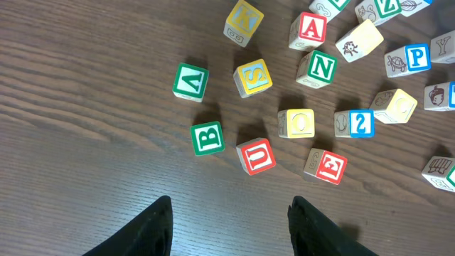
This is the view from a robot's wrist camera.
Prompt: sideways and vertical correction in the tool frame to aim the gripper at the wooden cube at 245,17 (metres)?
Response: right 0.017 metres, then up 0.070 metres

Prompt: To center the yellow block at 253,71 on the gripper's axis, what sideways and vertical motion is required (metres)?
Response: right 0.025 metres, then up 0.021 metres

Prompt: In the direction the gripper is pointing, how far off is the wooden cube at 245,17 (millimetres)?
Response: 189 millimetres

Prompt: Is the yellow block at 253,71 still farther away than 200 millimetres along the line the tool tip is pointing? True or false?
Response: false

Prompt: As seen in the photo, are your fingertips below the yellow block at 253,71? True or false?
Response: true

